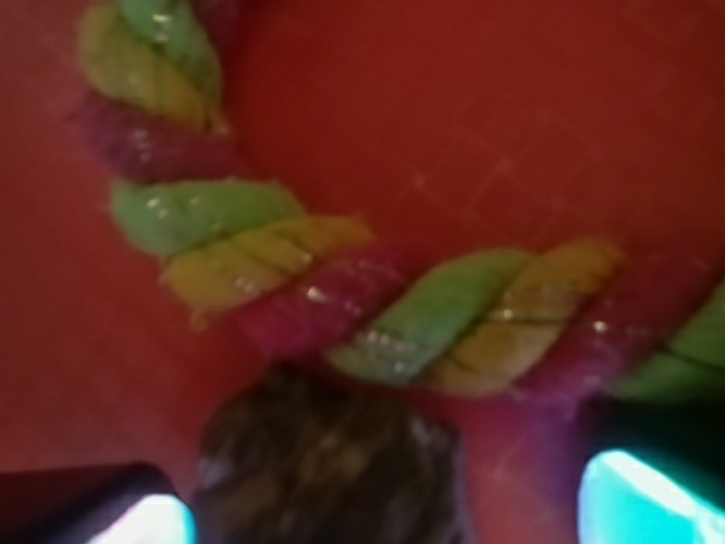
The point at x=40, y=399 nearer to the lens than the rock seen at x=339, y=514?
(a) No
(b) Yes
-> a
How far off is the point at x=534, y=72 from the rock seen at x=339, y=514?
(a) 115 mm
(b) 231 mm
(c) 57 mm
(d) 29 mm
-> c
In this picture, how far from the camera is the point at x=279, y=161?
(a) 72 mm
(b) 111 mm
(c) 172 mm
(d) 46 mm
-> a
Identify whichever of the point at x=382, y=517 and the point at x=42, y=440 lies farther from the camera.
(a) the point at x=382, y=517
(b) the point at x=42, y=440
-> b
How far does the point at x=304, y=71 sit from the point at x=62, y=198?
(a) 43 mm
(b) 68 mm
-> a
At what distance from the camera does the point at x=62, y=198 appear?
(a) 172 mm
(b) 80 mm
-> b
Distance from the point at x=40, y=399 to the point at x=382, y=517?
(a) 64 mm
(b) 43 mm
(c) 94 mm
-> a
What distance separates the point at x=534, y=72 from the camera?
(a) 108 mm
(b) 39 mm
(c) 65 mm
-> c
